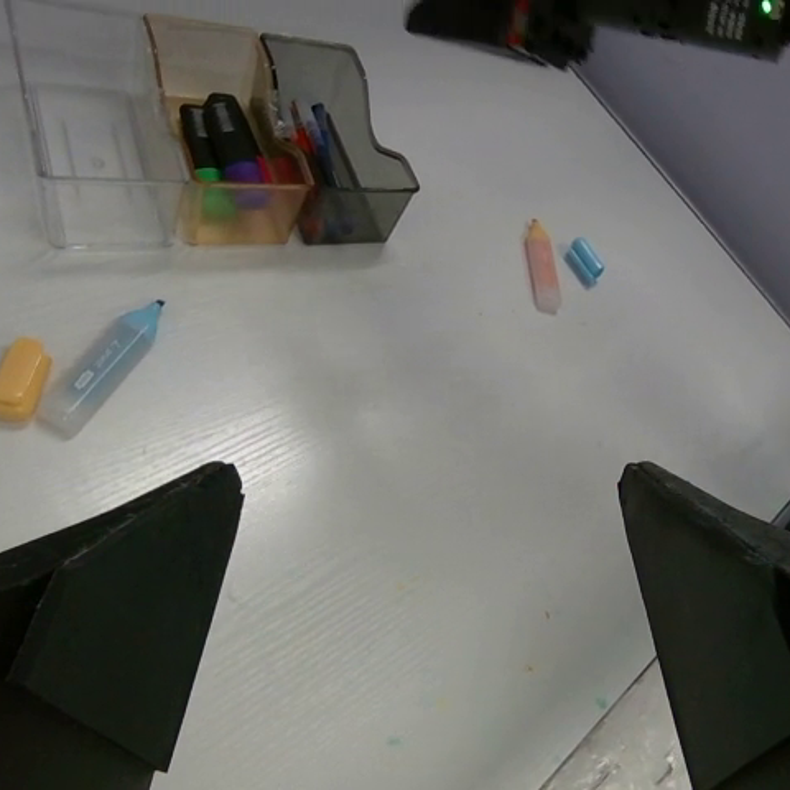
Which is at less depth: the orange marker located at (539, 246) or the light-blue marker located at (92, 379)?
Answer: light-blue marker
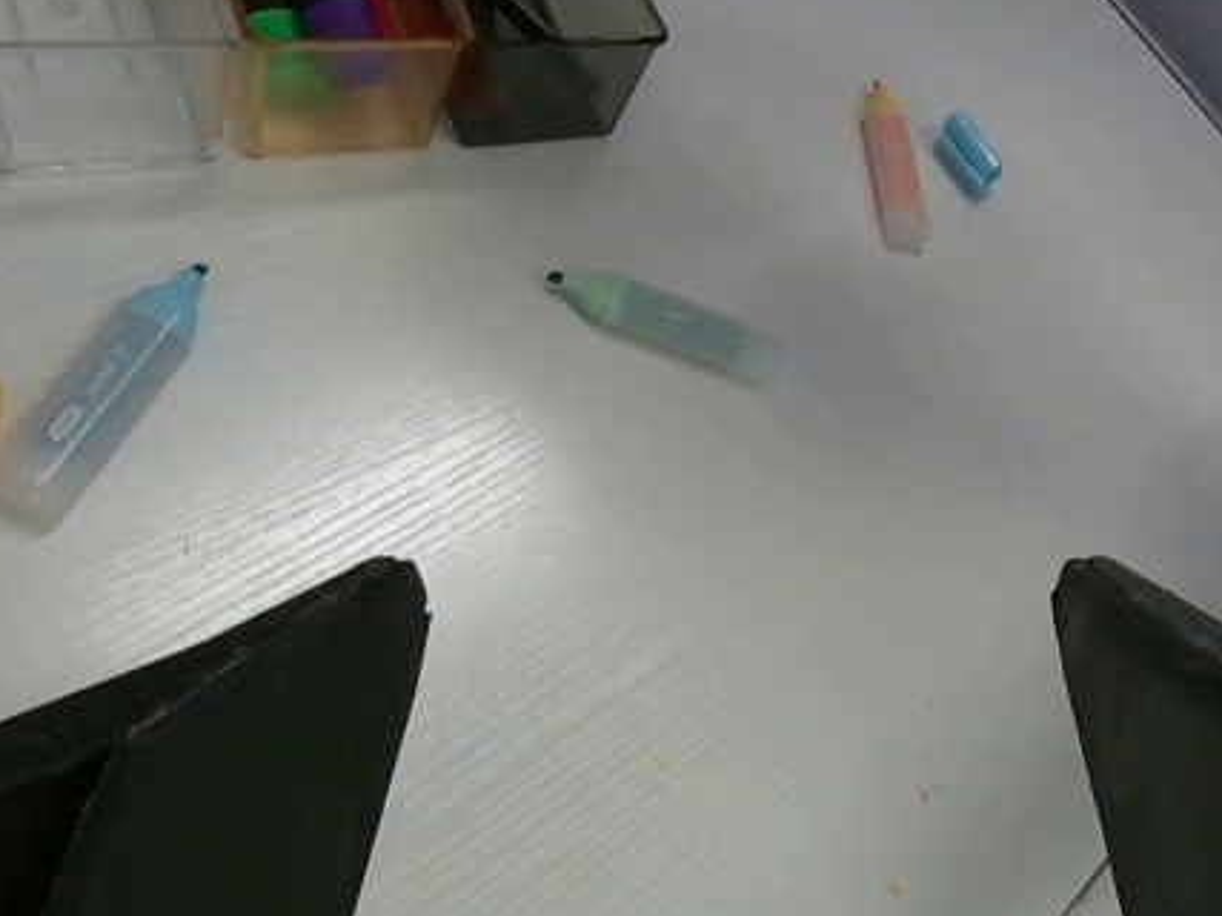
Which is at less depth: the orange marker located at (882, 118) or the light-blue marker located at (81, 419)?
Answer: light-blue marker
